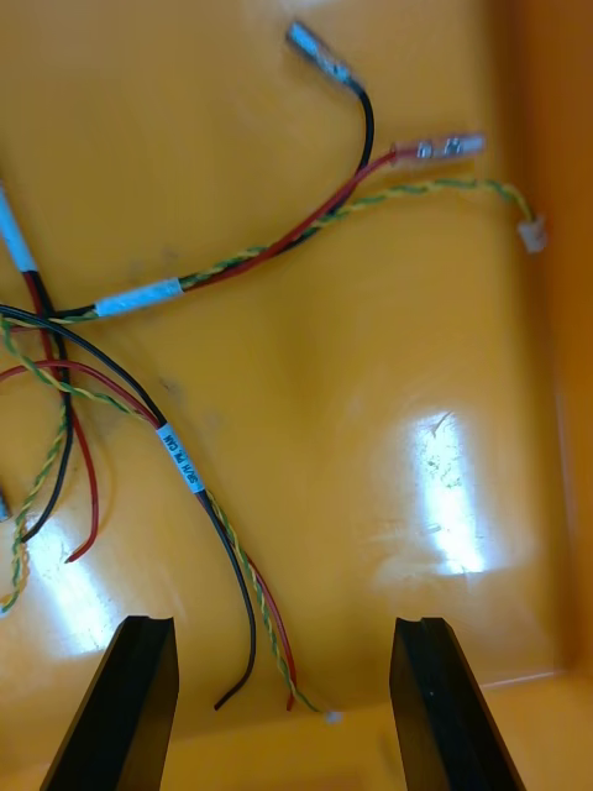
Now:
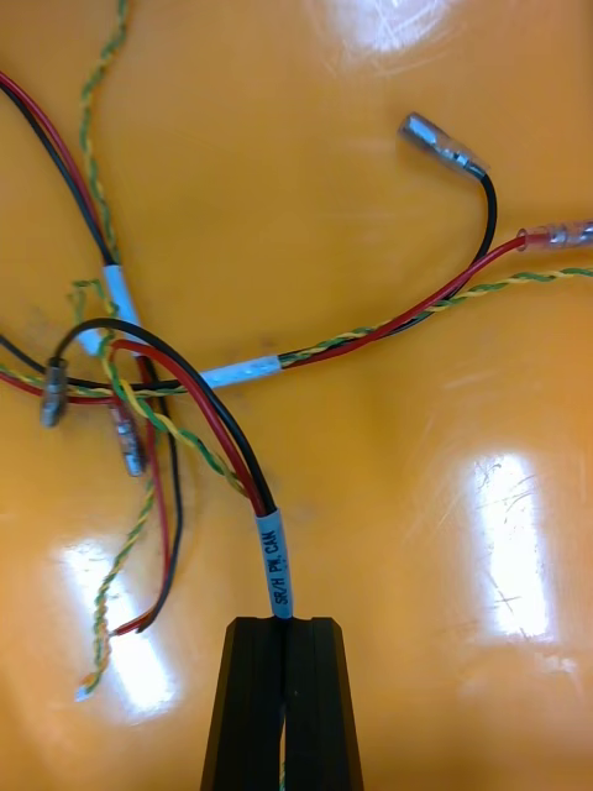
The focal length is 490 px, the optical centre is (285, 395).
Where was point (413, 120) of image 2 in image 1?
[295, 28]
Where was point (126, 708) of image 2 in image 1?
[53, 628]
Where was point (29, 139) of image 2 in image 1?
out of view
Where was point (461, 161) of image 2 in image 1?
[341, 75]
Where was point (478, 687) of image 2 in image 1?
[381, 582]
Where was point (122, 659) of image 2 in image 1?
[45, 579]
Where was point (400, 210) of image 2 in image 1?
[291, 122]
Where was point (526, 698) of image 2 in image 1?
[424, 589]
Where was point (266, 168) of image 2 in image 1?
[160, 77]
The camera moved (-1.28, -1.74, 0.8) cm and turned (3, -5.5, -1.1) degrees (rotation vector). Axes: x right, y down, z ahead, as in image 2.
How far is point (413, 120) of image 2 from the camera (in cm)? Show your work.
Same point in image 1: (295, 28)
Lens distortion: small
Corrected for the turn = (295, 28) rotated by (-3, 5.5, 1.1) degrees = (348, 65)
Parallax in x = 348 - 413 = -65 px
Pixels from centre = 348 - 285 = 63 px
Depth = (focal length * move right - pixels from centre * move ahead) / parallax = (490 * (-1.28) - 63 * 0.8) / (-65) = (-627.2 - 50.4) / (-65) = -677.6 / (-65) = 10.4 cm
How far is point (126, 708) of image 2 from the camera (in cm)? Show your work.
Same point in image 1: (53, 628)
Lens distortion: small
Corrected for the turn = (53, 628) rotated by (-3, 5.5, 1.1) degrees = (99, 646)
Parallax in y = 646 - 708 = -62 px
Pixels from centre = 646 - 395 = 251 px
Depth = (focal length * move down - pixels from centre * move ahead) / parallax = (490 * (-1.74) - 251 * 0.8) / (-62) = (-852.6 - 200.8) / (-62) = -1053.4 / (-62) = 17.0 cm
